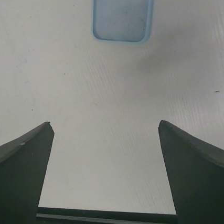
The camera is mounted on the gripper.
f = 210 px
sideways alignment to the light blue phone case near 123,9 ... 20 mm right
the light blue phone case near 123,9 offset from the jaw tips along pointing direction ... 167 mm
